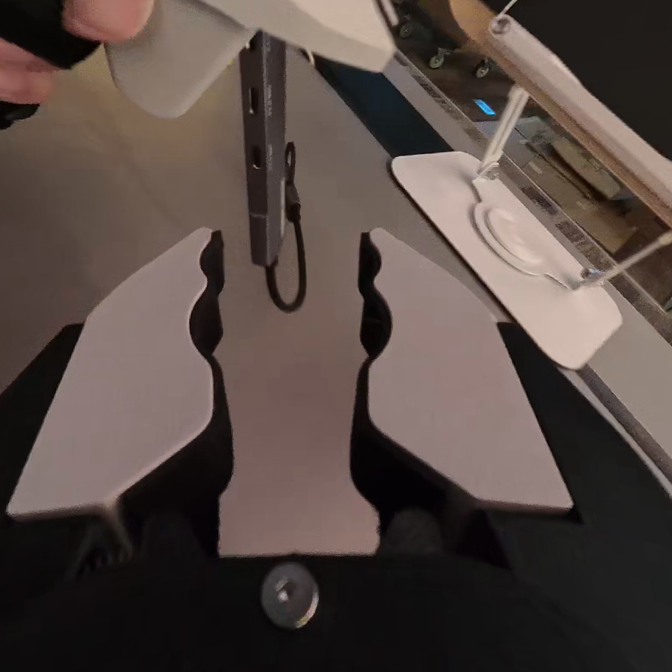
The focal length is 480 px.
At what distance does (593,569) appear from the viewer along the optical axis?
0.064m

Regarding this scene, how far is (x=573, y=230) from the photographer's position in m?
2.554

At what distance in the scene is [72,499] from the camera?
65 mm

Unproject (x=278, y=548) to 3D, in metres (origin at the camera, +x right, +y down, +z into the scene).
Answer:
(-0.025, 0.080, 0.204)

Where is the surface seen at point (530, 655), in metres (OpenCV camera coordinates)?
(0.018, 0.029, 0.053)

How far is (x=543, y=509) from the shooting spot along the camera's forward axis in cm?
7.0

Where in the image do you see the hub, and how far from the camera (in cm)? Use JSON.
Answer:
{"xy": [264, 160], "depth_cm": 13.9}

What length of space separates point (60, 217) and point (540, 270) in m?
0.379

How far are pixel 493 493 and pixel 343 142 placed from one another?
381 mm

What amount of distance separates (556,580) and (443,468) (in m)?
0.017

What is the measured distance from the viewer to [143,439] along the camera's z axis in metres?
0.072

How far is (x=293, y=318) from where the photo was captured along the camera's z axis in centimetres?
26.8

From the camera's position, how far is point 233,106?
1.125ft

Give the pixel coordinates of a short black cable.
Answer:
[304, 266]

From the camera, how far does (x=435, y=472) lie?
72mm
